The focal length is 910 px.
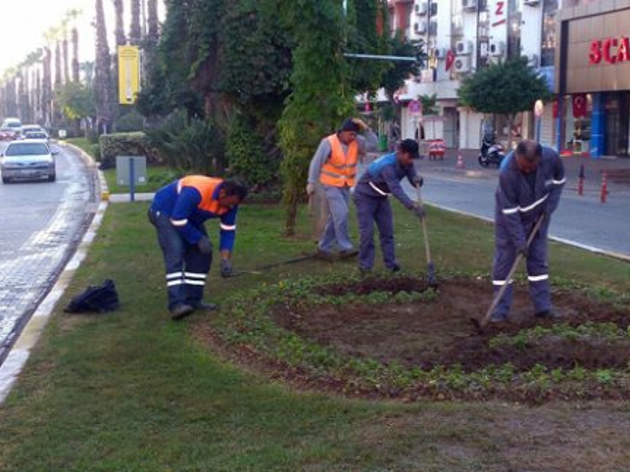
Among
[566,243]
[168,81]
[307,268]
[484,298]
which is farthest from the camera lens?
[168,81]

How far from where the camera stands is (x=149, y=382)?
20.2ft

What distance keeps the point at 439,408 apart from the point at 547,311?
100 inches

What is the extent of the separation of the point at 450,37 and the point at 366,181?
46445mm

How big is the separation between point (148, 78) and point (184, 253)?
29.6 metres

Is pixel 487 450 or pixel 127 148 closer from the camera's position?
pixel 487 450

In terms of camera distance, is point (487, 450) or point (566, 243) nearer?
point (487, 450)

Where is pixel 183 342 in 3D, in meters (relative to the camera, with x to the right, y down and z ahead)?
(-1.03, 0.83, 7.20)

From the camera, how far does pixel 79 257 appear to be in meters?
12.3

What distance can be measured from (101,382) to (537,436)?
2969mm

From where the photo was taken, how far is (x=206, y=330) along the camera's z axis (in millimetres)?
7544

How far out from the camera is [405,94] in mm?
60396

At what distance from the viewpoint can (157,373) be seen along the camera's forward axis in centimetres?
635

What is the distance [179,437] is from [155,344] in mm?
2206

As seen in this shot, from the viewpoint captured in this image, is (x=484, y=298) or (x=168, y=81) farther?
(x=168, y=81)

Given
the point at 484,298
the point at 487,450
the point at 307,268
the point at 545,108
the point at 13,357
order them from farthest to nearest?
the point at 545,108 → the point at 307,268 → the point at 484,298 → the point at 13,357 → the point at 487,450

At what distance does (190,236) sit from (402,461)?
3.85m

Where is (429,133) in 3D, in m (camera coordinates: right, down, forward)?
(7.31, -6.56, 58.20)

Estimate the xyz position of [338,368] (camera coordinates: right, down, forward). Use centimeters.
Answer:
(16, 89, 611)

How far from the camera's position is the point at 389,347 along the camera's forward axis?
271 inches

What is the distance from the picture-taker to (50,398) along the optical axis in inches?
233

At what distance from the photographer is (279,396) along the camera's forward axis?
5679 mm

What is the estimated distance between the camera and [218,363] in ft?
21.4
